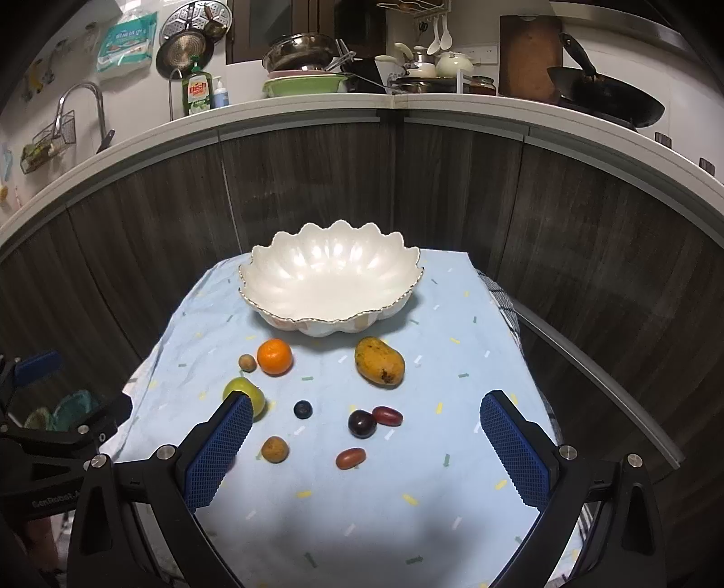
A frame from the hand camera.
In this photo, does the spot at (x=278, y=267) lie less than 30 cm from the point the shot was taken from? no
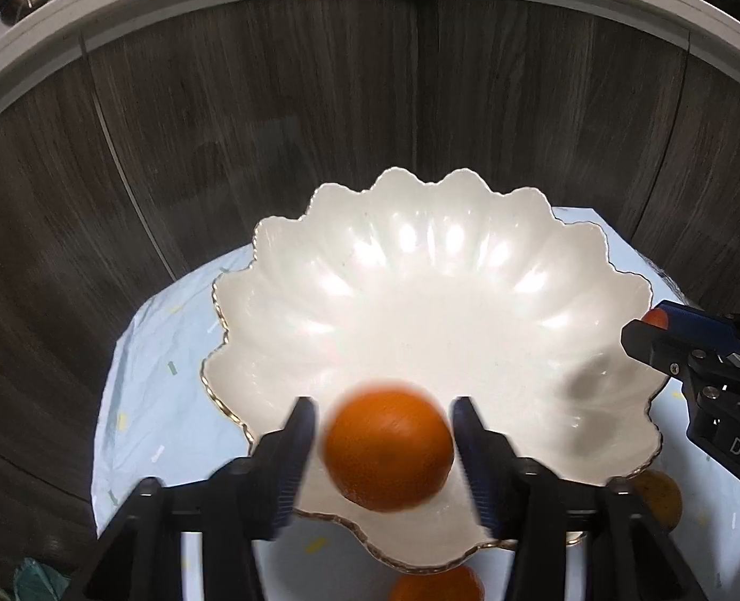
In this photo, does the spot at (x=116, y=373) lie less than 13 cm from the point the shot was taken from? no
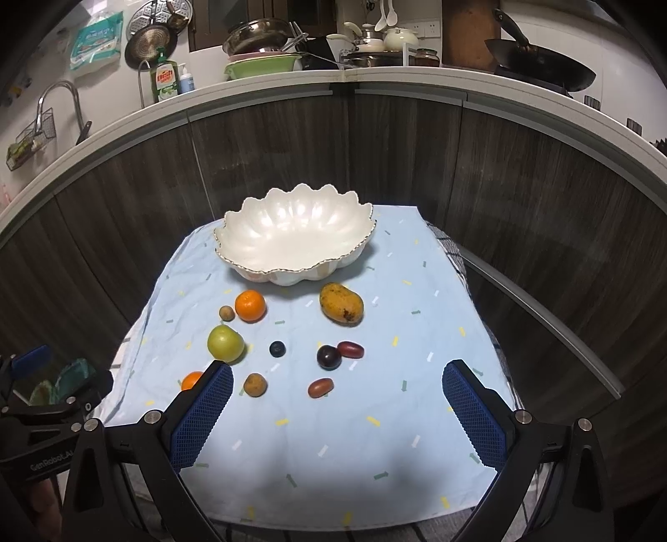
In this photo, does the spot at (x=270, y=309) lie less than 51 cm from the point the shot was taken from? yes
